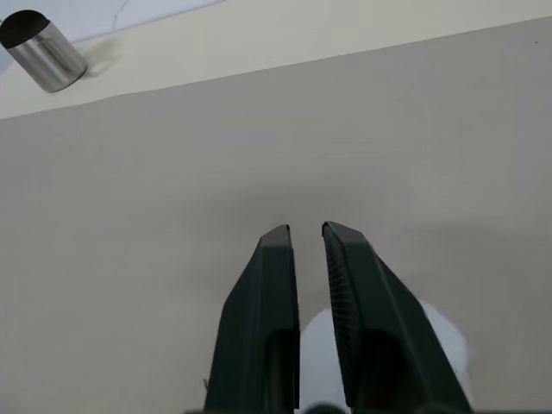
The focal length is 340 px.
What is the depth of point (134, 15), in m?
0.460
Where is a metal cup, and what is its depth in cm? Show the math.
Pixel: (43, 52)
Endpoints: (22, 67), (59, 32)
Size in the image = √((59 - 22)² + (67 - 32)²) = 51 px
Actual size ≈ 6.0 cm
Distance from the camera = focal length × actual size / size in the image = 340 × 6.0 / 51 = 40.0 cm
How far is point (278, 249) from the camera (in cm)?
7.8
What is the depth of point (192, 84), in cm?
33.8
